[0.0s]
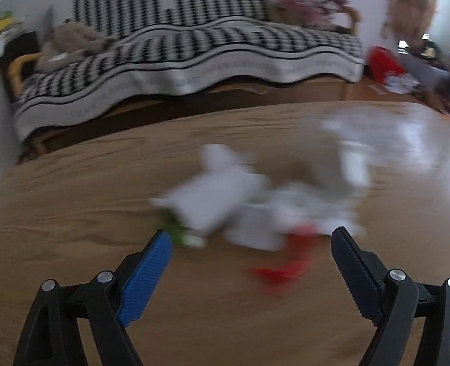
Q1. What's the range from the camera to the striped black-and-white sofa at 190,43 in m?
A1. Around 0.710 m.

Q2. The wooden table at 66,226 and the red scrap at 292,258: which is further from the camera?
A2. The wooden table.

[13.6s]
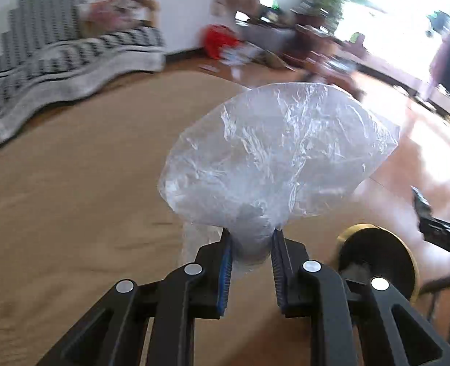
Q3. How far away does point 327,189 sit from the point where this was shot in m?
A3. Around 0.114 m.

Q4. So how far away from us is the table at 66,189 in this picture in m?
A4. Around 0.252 m.

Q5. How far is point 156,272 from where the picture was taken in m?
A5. Around 0.194 m.

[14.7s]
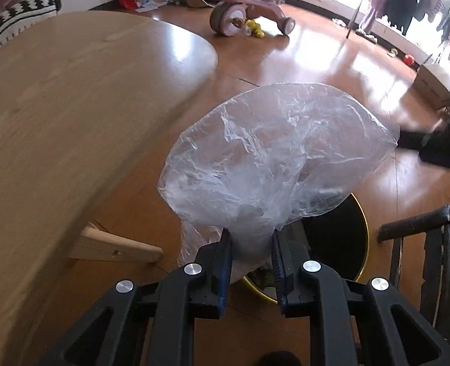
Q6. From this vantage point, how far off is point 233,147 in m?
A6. Around 0.113 m.

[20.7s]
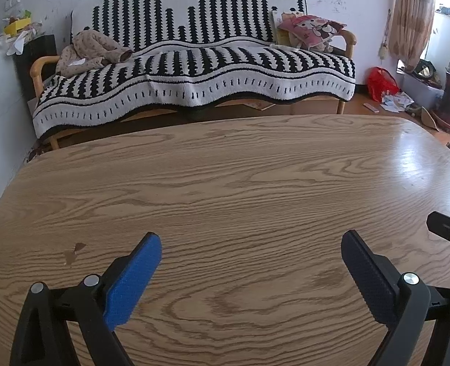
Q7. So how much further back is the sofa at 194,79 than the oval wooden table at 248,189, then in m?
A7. Around 0.498 m.

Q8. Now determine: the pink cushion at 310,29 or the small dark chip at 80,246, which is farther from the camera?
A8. The pink cushion.

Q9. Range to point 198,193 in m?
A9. Around 0.321 m.

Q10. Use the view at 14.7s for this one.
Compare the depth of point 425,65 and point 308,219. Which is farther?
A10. Point 425,65.

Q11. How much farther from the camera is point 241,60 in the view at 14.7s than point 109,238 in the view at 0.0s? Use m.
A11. 0.797 m.

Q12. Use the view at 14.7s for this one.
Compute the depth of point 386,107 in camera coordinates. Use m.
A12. Around 1.030 m.

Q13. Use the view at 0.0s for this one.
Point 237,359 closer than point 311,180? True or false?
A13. True.

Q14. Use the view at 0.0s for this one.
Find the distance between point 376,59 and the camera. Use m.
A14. Around 1.528 m.

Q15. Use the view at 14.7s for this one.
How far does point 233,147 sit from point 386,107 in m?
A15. Around 1.395 m.

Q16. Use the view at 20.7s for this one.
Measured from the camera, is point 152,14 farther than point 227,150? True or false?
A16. True.

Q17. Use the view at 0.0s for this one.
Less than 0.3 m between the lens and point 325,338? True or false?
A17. True.

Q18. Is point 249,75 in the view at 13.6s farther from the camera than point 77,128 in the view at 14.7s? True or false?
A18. True.

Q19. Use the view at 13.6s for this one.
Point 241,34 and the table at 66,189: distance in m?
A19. Around 2.641 m.

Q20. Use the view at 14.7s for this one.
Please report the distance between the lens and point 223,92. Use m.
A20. Around 0.846 m.

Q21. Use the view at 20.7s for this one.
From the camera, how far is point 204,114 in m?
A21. Around 0.930 m.

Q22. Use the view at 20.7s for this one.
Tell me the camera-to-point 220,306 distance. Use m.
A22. Around 0.201 m.

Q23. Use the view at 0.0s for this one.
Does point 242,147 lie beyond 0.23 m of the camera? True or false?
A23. True.

